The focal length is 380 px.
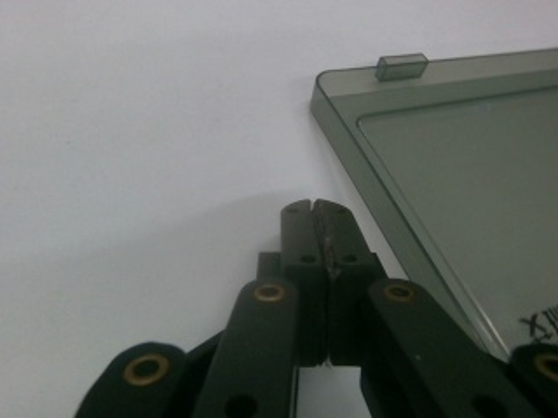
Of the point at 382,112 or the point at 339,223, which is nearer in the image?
the point at 339,223

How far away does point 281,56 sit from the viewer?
0.15 m

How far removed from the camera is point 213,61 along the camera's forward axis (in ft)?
0.46

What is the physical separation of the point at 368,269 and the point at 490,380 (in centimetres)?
2.9

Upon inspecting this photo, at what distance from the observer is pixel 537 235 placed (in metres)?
0.14

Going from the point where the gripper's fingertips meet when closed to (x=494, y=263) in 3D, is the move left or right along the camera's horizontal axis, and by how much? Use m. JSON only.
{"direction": "right", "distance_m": 0.063}

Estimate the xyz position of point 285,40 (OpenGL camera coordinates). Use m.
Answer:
(0.002, 0.068, -0.153)

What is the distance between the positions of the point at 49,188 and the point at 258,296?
74 millimetres

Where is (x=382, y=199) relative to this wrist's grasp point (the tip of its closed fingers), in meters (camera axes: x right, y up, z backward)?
(0.025, 0.011, -0.011)

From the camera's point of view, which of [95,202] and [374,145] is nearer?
[95,202]

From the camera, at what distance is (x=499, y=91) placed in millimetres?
164

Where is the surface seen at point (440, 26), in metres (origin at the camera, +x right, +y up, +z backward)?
(0.077, 0.087, -0.180)

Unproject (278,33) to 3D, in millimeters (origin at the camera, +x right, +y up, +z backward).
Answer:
(0, 71, -154)

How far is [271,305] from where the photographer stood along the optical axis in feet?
0.23

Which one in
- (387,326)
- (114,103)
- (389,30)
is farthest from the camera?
(389,30)

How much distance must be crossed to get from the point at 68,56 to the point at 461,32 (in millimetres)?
172

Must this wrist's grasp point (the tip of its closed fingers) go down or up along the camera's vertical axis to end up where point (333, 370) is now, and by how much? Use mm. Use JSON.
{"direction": "down", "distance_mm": 28}

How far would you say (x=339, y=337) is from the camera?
79 millimetres

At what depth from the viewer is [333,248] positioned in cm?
8.2

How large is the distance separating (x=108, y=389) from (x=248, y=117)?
98mm

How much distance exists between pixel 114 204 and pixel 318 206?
58 mm

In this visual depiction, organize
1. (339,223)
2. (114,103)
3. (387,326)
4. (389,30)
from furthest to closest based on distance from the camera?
(389,30)
(114,103)
(339,223)
(387,326)

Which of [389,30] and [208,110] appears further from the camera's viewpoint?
[389,30]

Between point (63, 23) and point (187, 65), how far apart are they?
4.6cm

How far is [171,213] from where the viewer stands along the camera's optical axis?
4.37 inches

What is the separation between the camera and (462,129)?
0.486 ft

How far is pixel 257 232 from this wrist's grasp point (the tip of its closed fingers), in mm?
15
